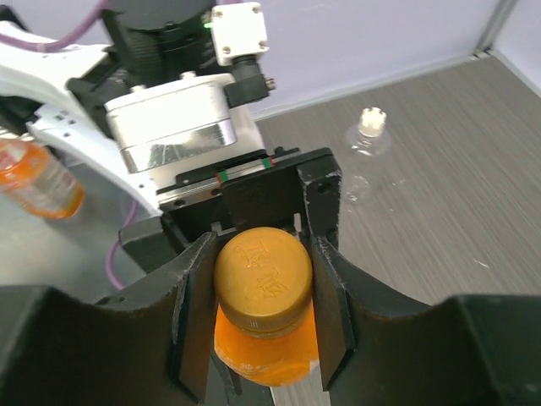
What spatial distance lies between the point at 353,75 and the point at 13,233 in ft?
2.58

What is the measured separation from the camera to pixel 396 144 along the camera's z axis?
653 mm

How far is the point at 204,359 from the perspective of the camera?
4.32 inches

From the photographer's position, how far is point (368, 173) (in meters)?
0.61

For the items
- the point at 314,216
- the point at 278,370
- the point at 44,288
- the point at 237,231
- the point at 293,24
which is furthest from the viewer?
the point at 293,24

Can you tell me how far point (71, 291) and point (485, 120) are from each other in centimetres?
83.9

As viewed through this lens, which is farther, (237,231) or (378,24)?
(378,24)

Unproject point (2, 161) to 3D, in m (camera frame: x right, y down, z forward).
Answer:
(-0.398, -0.060, 0.483)

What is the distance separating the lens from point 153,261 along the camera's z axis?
0.546ft

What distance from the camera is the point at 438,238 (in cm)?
54.8

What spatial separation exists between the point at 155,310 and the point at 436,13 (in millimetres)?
861

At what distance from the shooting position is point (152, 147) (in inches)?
4.57

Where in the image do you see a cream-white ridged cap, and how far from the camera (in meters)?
(373, 119), 0.444 meters

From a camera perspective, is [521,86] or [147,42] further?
[521,86]

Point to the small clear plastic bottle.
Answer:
(363, 144)

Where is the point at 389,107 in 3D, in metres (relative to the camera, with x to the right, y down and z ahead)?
(0.251, -0.202, 0.705)

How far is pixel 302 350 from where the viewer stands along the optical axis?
150 mm

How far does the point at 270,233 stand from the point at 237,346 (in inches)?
2.28

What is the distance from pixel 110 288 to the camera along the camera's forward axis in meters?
0.54
